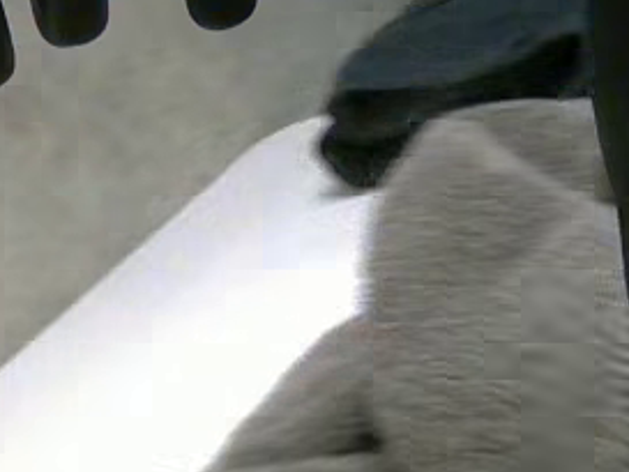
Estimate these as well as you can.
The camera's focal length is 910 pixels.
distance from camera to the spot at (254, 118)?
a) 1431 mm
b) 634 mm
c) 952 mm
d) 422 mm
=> c
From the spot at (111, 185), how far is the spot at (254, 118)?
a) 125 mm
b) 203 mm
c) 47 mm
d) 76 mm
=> b
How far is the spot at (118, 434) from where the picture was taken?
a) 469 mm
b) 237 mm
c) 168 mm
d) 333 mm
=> a
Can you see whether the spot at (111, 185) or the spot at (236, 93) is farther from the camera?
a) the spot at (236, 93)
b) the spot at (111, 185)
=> a
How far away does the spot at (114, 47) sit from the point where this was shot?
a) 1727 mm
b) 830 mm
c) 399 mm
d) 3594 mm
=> b
